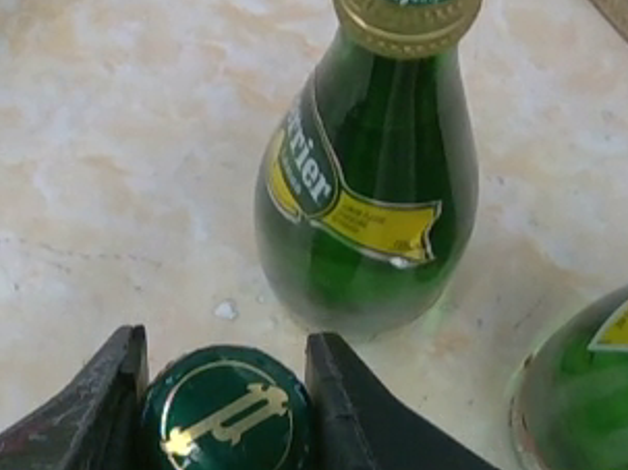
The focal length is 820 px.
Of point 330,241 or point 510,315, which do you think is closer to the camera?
point 330,241

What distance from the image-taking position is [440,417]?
0.984ft

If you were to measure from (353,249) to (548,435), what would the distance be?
87 millimetres

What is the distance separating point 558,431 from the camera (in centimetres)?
23.6

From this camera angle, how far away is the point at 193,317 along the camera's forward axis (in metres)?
0.310

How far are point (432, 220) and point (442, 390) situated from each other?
11.7 cm

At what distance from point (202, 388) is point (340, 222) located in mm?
88

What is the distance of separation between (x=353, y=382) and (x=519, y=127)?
248mm

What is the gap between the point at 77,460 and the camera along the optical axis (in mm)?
86

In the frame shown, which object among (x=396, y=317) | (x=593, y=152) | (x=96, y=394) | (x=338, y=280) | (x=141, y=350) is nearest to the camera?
(x=96, y=394)

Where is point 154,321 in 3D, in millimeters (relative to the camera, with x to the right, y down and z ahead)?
(-62, 34, 309)

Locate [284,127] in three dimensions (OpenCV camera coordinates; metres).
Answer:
(-0.008, -0.028, 0.212)

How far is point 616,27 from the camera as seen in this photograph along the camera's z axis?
13.90 inches

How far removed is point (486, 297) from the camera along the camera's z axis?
0.316 m

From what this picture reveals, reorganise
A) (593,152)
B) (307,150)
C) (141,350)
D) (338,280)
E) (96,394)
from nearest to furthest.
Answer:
(96,394) < (141,350) < (307,150) < (338,280) < (593,152)

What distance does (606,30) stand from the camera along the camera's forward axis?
0.358 metres

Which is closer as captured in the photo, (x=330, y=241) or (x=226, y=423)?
(x=226, y=423)

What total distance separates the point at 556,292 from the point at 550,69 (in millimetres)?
98

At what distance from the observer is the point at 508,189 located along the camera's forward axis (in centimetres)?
33.2

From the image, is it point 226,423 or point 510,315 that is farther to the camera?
point 510,315

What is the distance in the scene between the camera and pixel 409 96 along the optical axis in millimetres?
170

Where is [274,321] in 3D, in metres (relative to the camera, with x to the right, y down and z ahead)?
(-0.015, 0.033, 0.311)

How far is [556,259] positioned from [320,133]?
0.542ft
